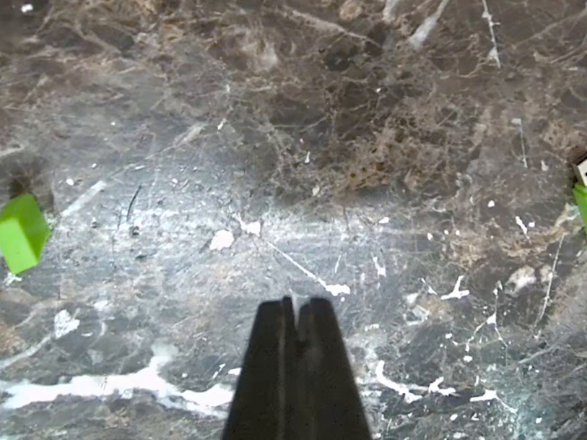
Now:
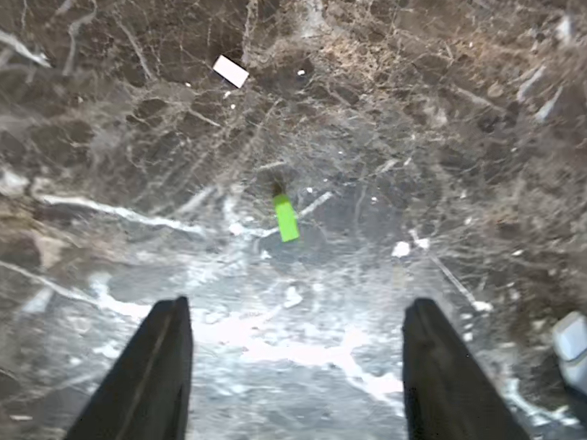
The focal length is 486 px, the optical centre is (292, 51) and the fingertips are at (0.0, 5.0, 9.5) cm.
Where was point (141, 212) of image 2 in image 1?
out of view
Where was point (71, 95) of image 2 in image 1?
out of view
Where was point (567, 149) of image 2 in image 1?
[453, 81]
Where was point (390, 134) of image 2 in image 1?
[191, 89]
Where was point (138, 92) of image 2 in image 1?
out of view
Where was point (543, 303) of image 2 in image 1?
[417, 273]
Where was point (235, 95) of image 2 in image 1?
out of view
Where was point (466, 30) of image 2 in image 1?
out of view
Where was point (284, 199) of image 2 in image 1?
[29, 200]
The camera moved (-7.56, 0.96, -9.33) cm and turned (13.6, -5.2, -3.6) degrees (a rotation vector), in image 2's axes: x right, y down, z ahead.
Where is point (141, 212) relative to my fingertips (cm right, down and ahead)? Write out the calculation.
Match in image 1: out of view, so can't triangulate
Depth ≈ 24.2 cm
Right of the camera ≈ -7.5 cm
Down from the camera ≈ 7.5 cm
Offset = (right, down, depth) - fingertips = (-7.5, 7.5, 24.2) - (0.0, 5.0, 9.5) = (-7.5, 2.5, 14.7) cm
Between the fingers? no
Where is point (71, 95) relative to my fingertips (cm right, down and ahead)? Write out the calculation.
Match in image 1: out of view, so can't triangulate
Depth ≈ 23.8 cm
Right of the camera ≈ -10.8 cm
Down from the camera ≈ 2.0 cm
Offset = (right, down, depth) - fingertips = (-10.8, 2.0, 23.8) - (0.0, 5.0, 9.5) = (-10.8, -3.0, 14.3) cm
Between the fingers? no
